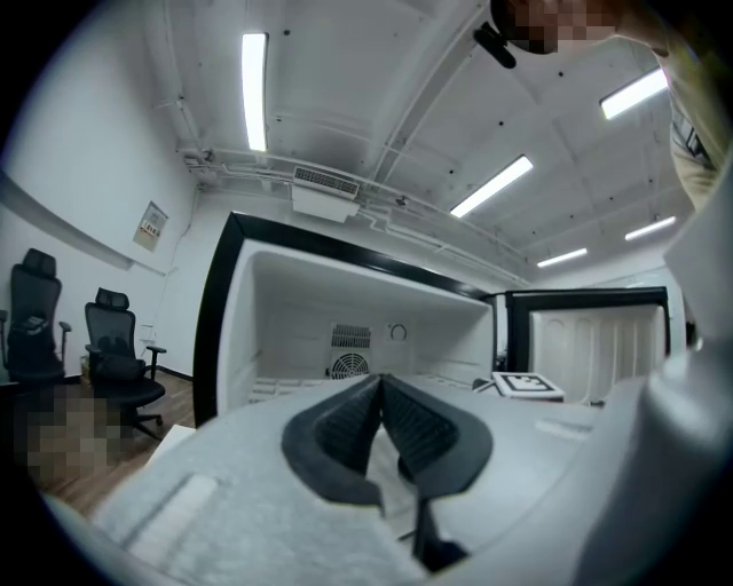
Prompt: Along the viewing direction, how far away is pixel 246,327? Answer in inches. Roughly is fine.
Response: about 6 inches

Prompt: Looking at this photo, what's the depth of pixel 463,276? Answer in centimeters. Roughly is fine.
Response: about 371 centimeters

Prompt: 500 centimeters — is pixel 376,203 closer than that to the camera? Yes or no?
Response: yes

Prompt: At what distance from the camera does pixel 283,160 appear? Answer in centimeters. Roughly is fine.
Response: about 200 centimeters

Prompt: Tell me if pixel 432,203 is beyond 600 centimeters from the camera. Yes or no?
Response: no

